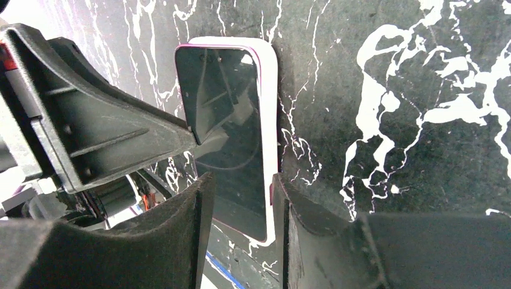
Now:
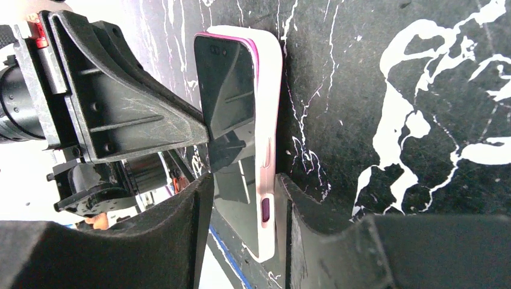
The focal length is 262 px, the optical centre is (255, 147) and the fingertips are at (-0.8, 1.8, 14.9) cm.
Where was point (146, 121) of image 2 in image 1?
[131, 136]
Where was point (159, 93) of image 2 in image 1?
[139, 107]
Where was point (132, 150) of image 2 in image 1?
[118, 169]
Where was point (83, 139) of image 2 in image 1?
[61, 167]
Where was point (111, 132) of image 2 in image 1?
[91, 154]
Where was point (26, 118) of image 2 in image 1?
out of view
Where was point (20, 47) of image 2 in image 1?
out of view
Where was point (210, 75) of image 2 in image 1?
[195, 84]
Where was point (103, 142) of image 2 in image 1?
[84, 166]
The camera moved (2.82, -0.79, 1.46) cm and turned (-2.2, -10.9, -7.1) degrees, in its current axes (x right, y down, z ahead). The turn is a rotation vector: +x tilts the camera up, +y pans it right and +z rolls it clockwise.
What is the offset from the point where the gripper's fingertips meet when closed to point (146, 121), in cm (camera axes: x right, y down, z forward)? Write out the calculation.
In image 1: (131, 136)
Lens distortion: small
Without the rotation = (131, 136) rotated by (2.2, 10.9, 7.1) degrees = (190, 116)
Parallax in x = 190 - 146 = 44 px
Pixels from centre = 190 - 255 = -65 px
Depth = (focal length * move right - pixels from centre * move ahead) / parallax = (262 * 2.82 - (-65) * 1.46) / 44 = (738.84 - (-94.9)) / 44 = 833.74 / 44 = 18.9 cm
Right of the camera = (x - centre x) * depth / focal length = (146 - 255) * 18.9 / 262 = -7.9 cm
Down from the camera = (y - centre y) * depth / focal length = (121 - 147) * 18.9 / 262 = -1.9 cm
Offset = (right, down, depth) - fingertips = (-7.9, -1.9, 18.9) - (-0.8, 1.8, 14.9) = (-7.1, -3.7, 4.0) cm
Would the fingertips close on that exact spot? no
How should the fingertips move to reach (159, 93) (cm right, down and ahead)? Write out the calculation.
In image 1: (139, 107)
Lens distortion: small
Without the rotation = (139, 107) rotated by (2.2, 10.9, 7.1) degrees = (200, 89)
Parallax in x = 200 - 159 = 41 px
Pixels from centre = 200 - 255 = -55 px
Depth = (focal length * move right - pixels from centre * move ahead) / parallax = (262 * 2.82 - (-55) * 1.46) / 41 = (738.84 - (-80.3)) / 41 = 819.14 / 41 = 20.0 cm
Right of the camera = (x - centre x) * depth / focal length = (159 - 255) * 20.0 / 262 = -7.3 cm
Down from the camera = (y - centre y) * depth / focal length = (93 - 147) * 20.0 / 262 = -4.1 cm
Offset = (right, down, depth) - fingertips = (-7.3, -4.1, 20.0) - (-0.8, 1.8, 14.9) = (-6.5, -5.9, 5.1) cm
Would the fingertips close on that exact spot? no
